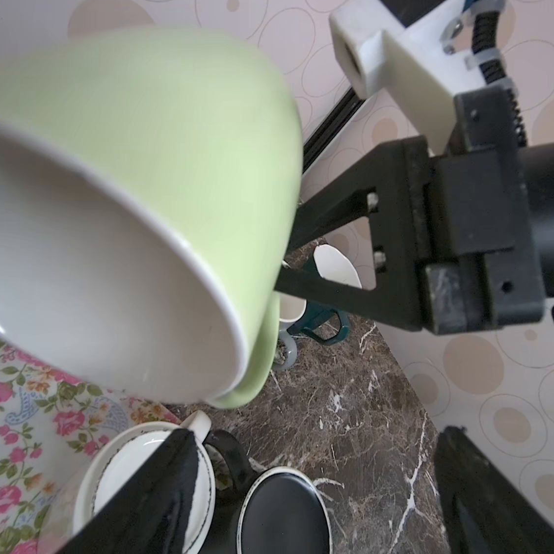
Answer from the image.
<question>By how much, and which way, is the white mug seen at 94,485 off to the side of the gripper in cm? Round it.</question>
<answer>Left by 12cm</answer>
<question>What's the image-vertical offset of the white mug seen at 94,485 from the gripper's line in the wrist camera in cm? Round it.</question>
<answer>Down by 10cm</answer>
